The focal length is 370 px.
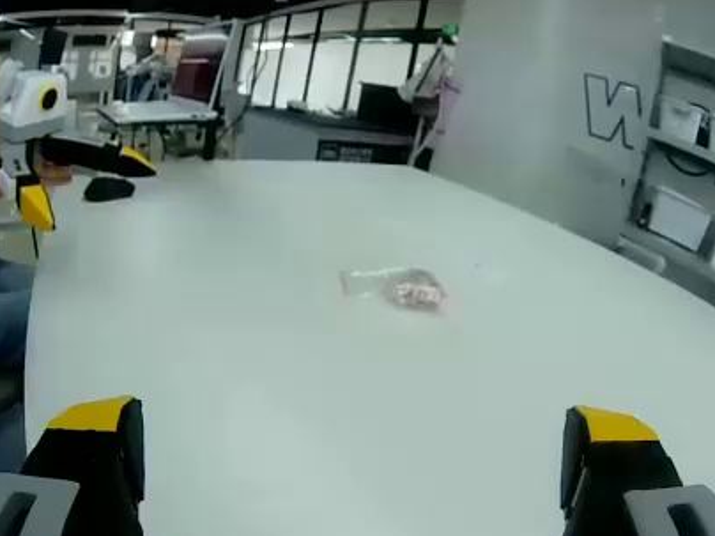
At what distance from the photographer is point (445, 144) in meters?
3.052

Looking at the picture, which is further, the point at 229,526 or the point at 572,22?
the point at 572,22

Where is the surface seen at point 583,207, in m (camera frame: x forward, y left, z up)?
(2.203, -1.559, 0.379)

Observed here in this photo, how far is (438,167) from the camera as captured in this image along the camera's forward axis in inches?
123.62

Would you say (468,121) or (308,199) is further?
(468,121)

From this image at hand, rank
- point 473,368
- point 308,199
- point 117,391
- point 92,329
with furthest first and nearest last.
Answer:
point 308,199 > point 473,368 > point 92,329 > point 117,391

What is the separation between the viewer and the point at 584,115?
2100 mm

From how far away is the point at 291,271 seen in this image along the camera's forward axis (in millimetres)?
462

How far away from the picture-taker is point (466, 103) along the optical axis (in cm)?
281.4

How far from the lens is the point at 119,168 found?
0.352m

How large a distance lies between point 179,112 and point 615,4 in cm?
290.5

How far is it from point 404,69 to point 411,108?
0.877 meters

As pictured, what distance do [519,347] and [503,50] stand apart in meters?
2.931

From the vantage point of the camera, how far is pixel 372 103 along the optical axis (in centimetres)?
338.6

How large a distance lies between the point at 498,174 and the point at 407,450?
2.828m

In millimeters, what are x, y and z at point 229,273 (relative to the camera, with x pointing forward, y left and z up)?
(425, 152, -8)

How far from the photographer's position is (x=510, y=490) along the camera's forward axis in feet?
0.725

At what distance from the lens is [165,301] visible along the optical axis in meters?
0.346

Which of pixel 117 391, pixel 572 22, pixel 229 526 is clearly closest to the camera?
pixel 229 526

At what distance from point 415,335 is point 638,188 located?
2.352 m

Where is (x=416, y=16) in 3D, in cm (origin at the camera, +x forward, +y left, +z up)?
(354.0, -72.4, 286.8)

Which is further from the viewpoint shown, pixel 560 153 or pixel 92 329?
pixel 560 153

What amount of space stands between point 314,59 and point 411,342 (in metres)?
5.223
